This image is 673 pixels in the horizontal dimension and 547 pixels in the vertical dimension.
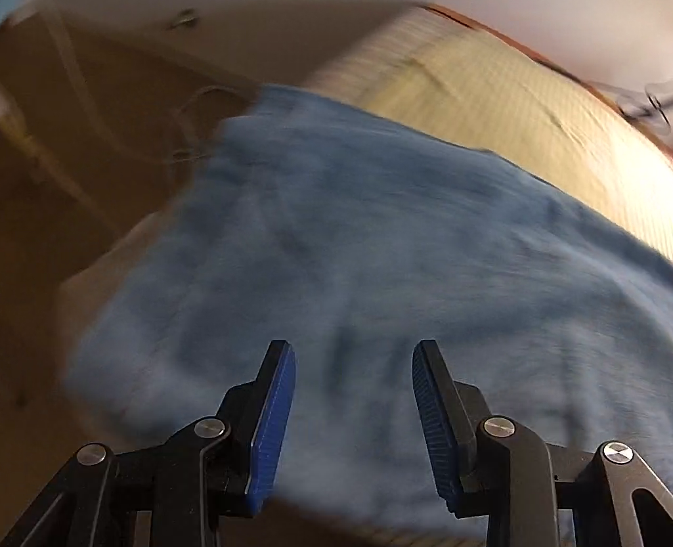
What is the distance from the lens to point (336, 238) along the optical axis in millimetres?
182

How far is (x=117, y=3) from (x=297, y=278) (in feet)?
2.79

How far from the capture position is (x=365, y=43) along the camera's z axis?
13.39 inches

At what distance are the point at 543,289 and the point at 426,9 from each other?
46.2cm

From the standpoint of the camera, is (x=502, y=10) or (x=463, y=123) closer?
(x=463, y=123)

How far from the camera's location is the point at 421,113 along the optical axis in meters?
0.29

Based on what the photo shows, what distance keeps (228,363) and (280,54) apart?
2.071 feet

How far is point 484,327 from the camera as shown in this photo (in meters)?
0.17

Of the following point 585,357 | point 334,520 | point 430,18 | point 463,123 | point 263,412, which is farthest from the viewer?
point 430,18

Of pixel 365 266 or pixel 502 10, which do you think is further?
pixel 502 10

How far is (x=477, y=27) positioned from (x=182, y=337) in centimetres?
55.1

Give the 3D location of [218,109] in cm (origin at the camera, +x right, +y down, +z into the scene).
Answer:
(-24.5, -32.8, 75.7)

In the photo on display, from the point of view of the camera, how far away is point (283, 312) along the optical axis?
15.9cm

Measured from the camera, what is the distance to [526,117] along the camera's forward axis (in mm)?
339

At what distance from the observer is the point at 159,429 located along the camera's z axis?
4.71 inches

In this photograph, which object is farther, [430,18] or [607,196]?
[430,18]

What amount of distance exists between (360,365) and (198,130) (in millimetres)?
700

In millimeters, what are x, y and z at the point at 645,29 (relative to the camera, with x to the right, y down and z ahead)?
(417, -324, 356)

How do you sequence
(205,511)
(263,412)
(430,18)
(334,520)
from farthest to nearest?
(430,18) → (334,520) → (263,412) → (205,511)

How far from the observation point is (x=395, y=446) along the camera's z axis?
14.1cm

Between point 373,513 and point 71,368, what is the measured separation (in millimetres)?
120

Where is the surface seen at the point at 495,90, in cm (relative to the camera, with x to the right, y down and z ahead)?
(15.6, -17.9, 35.1)

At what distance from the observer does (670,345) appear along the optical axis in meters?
0.20
